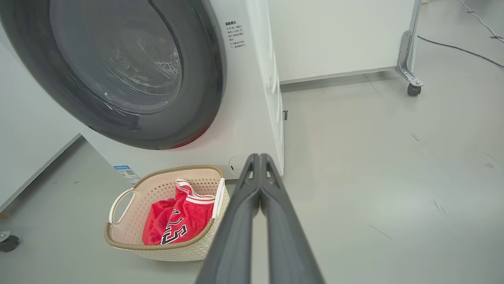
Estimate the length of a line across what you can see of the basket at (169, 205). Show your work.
True size ≈ 24.2 cm
Edge pixels: (152, 258), (182, 166)
Size in pixels = √((182 - 152)² + (258 - 166)²) = 97 px
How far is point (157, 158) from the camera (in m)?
0.600
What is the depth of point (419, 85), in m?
0.775
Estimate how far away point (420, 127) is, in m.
0.668
